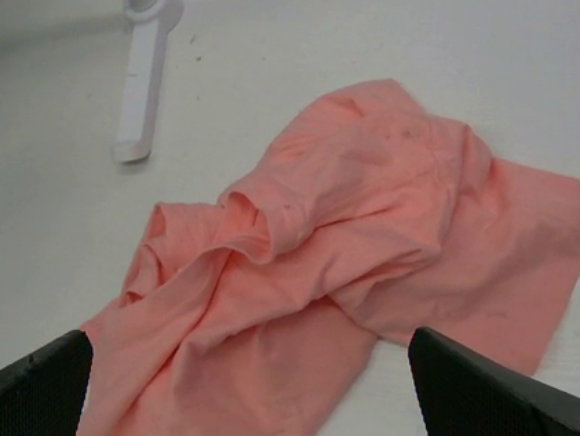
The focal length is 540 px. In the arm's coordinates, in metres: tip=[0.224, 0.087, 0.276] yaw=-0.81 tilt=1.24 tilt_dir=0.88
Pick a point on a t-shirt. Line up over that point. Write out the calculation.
T-shirt: pixel (328, 254)
Spot straight below the gripper: (380, 404)
Error right in the picture ≈ -0.020 m
Error up in the picture ≈ 0.095 m
Picture right, in the arm's axes = (cos(yaw), sin(yaw)) = (cos(-0.81), sin(-0.81)) = (0.689, -0.724)
Picture up, in the arm's axes = (-sin(yaw), cos(yaw)) = (0.724, 0.689)
Move = error right * picture right + error up * picture up = -0.020 * (0.689, -0.724) + 0.095 * (0.724, 0.689) = (0.055, 0.080) m
Goal = tip + move = (0.224, 0.087) + (0.055, 0.080) = (0.279, 0.167) m
Distance to move = sqrt(0.055^2 + 0.080^2) = 0.097 m
Lined up before moving (within 0.02 m)? 0.097 >= 0.02, so no
